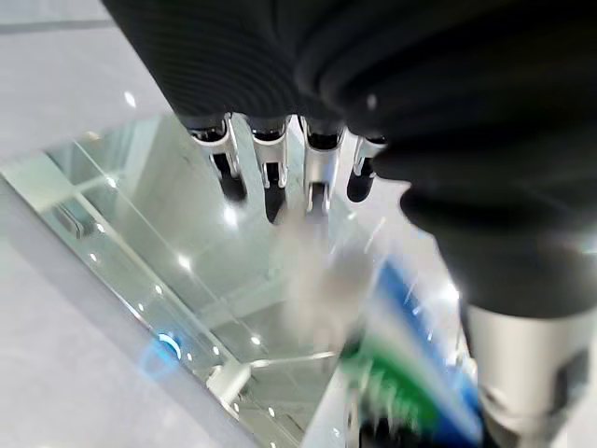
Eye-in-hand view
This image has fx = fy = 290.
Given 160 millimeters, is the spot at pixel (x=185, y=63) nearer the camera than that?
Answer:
yes
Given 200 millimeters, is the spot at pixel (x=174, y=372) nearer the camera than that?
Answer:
no
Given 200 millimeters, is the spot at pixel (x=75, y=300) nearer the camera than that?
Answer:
no
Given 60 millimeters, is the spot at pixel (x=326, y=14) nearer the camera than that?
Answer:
yes
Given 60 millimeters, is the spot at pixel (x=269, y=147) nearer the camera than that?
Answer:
no
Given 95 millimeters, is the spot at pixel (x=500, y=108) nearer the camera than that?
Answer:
yes
